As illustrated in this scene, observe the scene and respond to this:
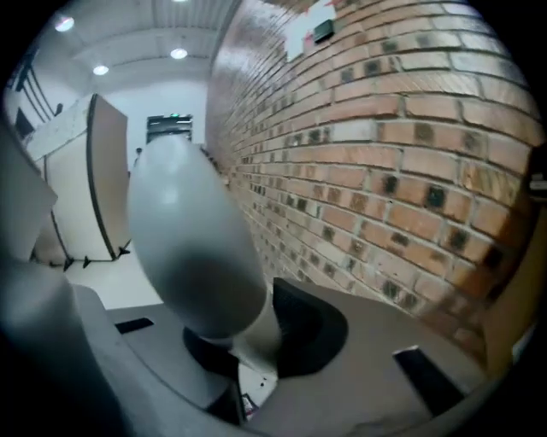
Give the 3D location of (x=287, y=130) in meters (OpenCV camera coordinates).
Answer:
(0.070, -0.337, 0.447)

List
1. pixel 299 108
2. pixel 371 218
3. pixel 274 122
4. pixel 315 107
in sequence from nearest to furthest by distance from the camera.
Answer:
pixel 371 218, pixel 315 107, pixel 299 108, pixel 274 122

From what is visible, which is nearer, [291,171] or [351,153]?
[351,153]

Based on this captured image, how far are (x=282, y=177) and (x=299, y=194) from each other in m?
0.124

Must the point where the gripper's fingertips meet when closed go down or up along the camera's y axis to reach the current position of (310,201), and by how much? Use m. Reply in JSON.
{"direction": "up", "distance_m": 0.104}

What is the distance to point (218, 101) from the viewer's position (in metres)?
1.596

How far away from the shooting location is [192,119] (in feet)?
12.997

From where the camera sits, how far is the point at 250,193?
0.839m

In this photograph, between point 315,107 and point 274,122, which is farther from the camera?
point 274,122

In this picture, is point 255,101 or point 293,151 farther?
point 255,101

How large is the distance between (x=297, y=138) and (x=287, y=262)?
0.522 meters

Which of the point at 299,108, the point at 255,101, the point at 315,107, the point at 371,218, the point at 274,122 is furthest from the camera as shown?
the point at 255,101

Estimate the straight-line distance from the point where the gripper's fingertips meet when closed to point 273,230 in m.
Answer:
0.545

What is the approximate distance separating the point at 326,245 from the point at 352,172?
226 millimetres

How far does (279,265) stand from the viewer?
0.645 meters

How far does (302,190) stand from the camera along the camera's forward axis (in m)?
0.440

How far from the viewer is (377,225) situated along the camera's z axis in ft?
0.794

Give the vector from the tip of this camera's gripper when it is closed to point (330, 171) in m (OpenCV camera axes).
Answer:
(0.176, -0.177, 0.224)

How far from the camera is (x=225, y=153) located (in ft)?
4.467

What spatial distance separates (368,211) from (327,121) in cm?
26.7

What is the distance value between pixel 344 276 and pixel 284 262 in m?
0.320

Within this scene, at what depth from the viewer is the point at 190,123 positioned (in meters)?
3.975

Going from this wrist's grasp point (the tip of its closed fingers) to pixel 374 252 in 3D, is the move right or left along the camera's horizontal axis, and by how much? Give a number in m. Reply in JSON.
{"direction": "right", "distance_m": 0.257}

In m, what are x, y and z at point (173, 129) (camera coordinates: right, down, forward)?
(-3.795, -3.431, 3.787)

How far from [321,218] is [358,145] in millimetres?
228

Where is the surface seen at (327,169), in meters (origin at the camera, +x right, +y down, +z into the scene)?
(0.164, -0.133, 0.335)

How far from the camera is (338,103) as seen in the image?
0.830 feet
